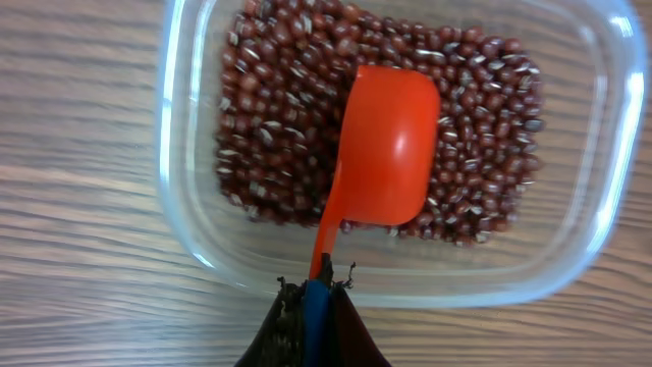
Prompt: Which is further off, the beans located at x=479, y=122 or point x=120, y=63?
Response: The beans located at x=479, y=122.

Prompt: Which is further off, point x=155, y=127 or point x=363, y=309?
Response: Point x=363, y=309.

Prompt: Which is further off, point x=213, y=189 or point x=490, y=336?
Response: Point x=490, y=336.

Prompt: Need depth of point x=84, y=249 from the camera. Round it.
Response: 0.16 m.

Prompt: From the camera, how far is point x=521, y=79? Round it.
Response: 0.17 m.

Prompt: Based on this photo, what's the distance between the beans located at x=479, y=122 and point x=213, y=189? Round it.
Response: 0.14 m.

